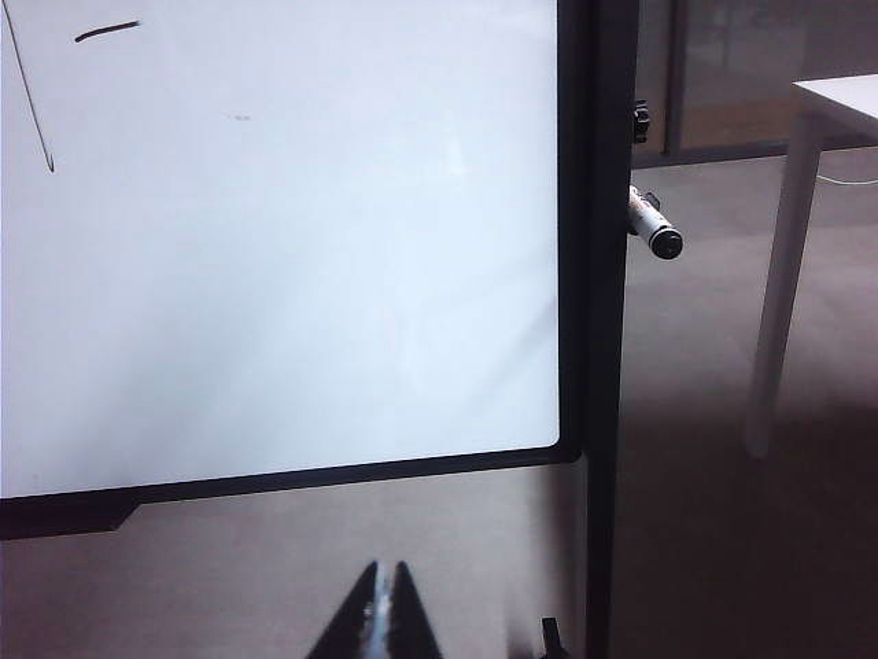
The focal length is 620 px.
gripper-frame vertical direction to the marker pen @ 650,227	down
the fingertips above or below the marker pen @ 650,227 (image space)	below
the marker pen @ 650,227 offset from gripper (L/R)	113 mm right
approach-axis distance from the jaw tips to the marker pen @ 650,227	256 mm
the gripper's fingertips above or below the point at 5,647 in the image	above
